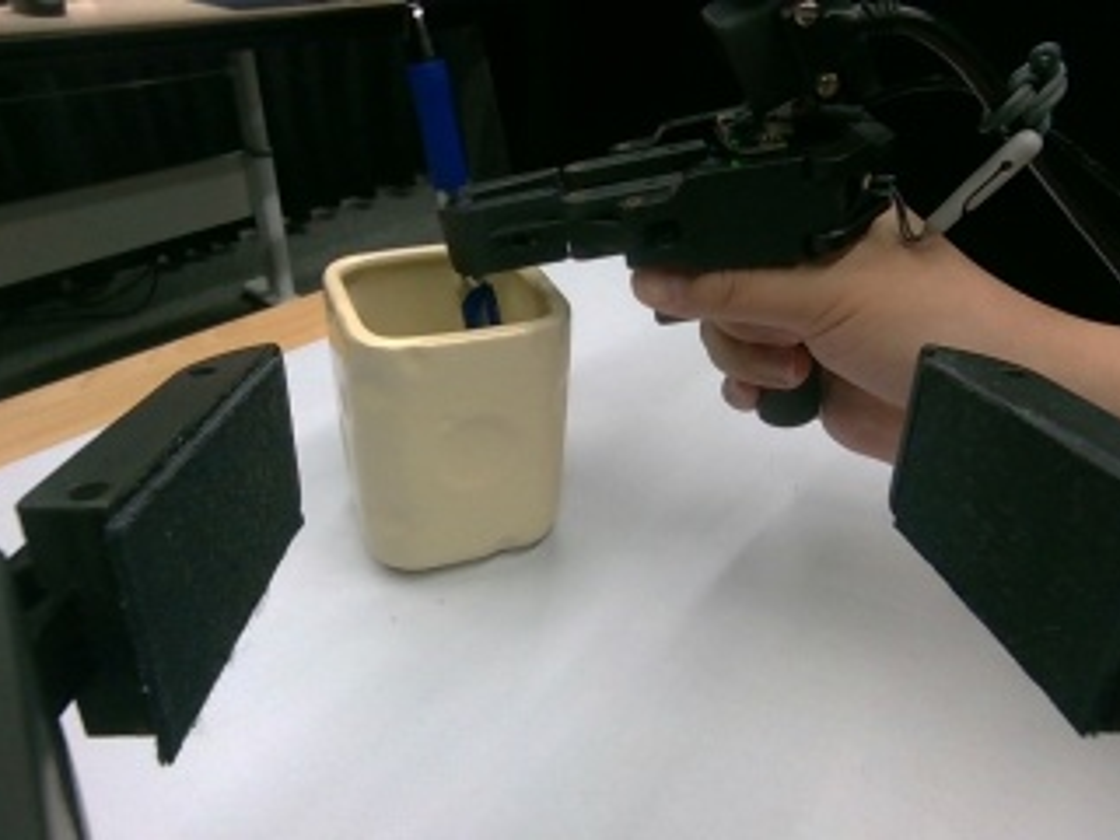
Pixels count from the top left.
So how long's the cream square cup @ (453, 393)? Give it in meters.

0.129

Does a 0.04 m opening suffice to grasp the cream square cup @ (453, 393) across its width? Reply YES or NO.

NO

